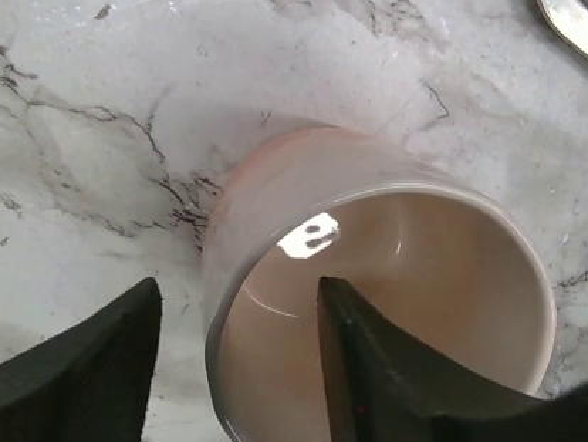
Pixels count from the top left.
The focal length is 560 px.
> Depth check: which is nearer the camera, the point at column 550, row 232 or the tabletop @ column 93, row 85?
tabletop @ column 93, row 85
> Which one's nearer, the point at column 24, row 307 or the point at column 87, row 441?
point at column 87, row 441
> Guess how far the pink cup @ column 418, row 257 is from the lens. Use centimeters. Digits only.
20.2
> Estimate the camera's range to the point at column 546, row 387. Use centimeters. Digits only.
26.5
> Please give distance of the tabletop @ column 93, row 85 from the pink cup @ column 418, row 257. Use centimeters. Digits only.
12.9
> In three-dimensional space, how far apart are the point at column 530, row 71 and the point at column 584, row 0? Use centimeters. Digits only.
2.9
